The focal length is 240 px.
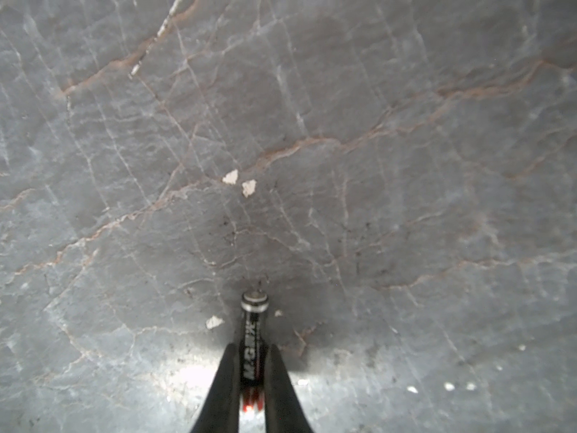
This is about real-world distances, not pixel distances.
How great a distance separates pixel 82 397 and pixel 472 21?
19.9cm

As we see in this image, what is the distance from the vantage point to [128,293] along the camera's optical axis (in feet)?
0.294

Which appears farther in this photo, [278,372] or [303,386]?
[303,386]

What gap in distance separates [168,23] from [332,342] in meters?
0.124

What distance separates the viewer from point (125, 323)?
9.1 cm

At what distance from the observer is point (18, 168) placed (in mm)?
81

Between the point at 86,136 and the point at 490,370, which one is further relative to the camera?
the point at 490,370

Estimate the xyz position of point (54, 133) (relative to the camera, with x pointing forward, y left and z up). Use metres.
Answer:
(0.080, 0.089, 0.030)

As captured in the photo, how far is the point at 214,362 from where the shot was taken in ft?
0.313

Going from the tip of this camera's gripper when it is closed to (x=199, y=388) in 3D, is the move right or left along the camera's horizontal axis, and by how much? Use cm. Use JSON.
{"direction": "left", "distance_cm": 2.2}

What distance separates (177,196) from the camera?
8.6cm

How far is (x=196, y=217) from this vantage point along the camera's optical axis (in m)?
0.088

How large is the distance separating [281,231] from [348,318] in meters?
0.041

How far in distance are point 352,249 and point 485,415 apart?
0.262 feet

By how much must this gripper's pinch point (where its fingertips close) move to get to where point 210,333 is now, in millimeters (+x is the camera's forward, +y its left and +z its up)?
(1, 17, 7)

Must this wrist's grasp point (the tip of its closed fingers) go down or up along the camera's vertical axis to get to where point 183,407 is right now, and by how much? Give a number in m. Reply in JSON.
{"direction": "down", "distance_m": 0.026}

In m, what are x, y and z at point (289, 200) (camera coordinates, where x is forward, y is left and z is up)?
(0.089, 0.001, 0.005)

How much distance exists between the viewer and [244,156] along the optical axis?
86mm

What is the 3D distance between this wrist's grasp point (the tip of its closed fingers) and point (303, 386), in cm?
2.5

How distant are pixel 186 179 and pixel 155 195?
0.52 inches

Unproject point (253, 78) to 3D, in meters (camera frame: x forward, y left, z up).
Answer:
(0.083, 0.013, 0.045)

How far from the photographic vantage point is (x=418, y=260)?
0.095m

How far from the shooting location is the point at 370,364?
0.099 m

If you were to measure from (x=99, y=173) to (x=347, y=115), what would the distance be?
0.306 ft
